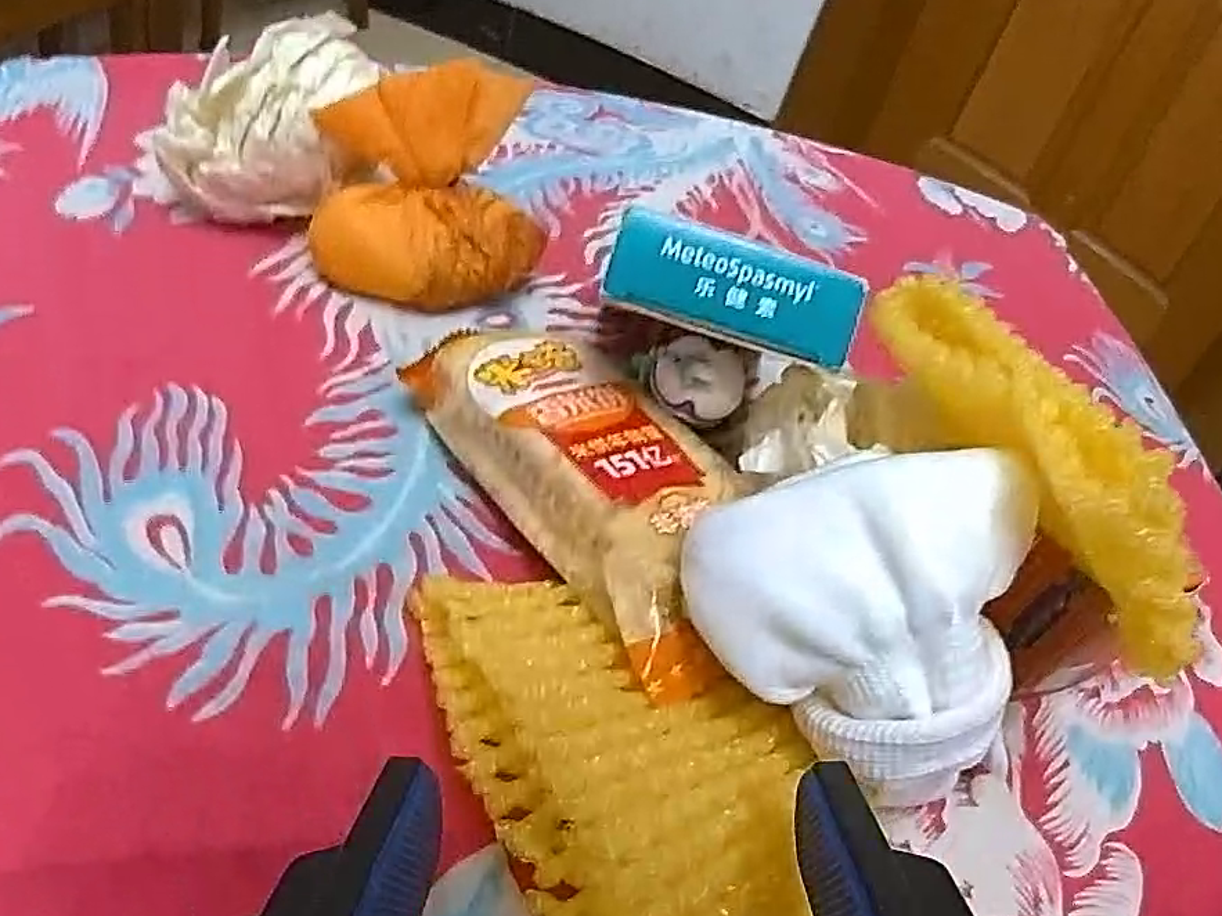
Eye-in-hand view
If the cream wad drifted to the left in the image and the snack packet @ (591, 471) didn't move, would the two get closer horizontally?
no
Facing the camera, which way do I nudge the cream wad so it gets nearer the white sock @ (868, 581), my left or right?
left
With one ping from a sonar on the camera, would it pick up the echo off the cream wad before the one off the white sock @ (868, 581)?
no
If this were one lens of a stereo pair, which would show the larger disparity between left and right images: the cream wad or the white sock @ (868, 581)?
the white sock
If a hook dragged the white sock @ (868, 581) horizontally until it lined up with the picture's centre, would it move left or right?
left
